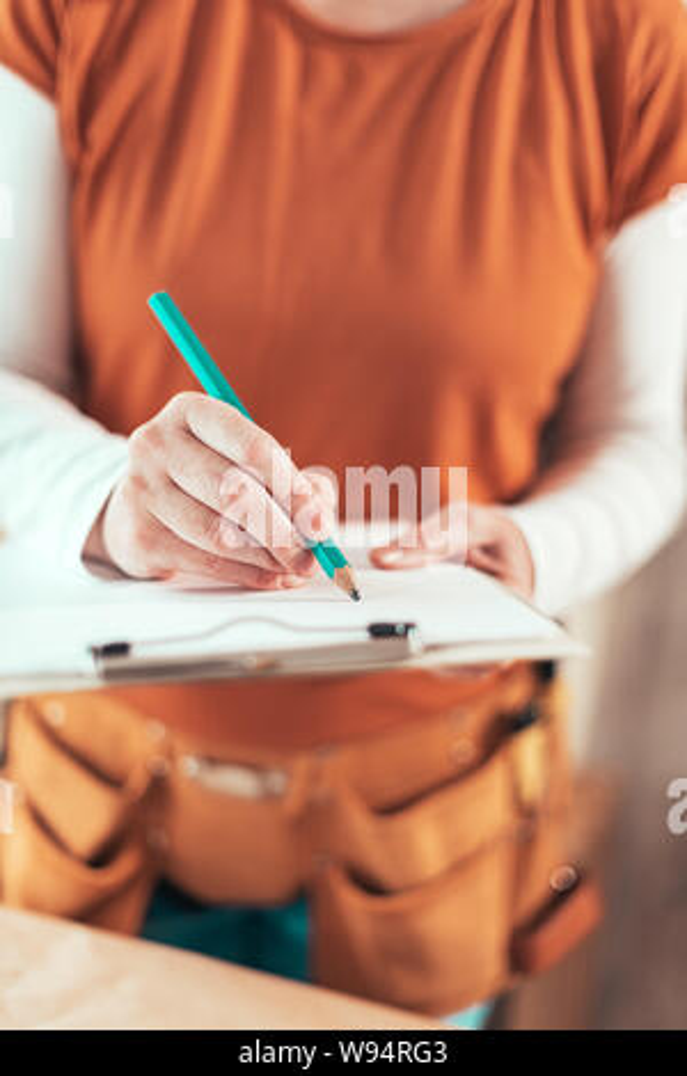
Operator: From the camera, how far is the green pencil (inches)? Roughly is fine.
Robot: 25 inches.
Operator: From the camera, how far is the clipboard metal clip (inches)? Roughly is fine.
Robot: 24 inches.
Operator: From the camera, how far is the tool belt pocket at x=452, y=880 (inches)? Roughly is fine.
Robot: 33 inches.
Operator: Compute the real length of the clipboard metal clip. (Unit: inches) Roughly is fine.
Robot: 5 inches.
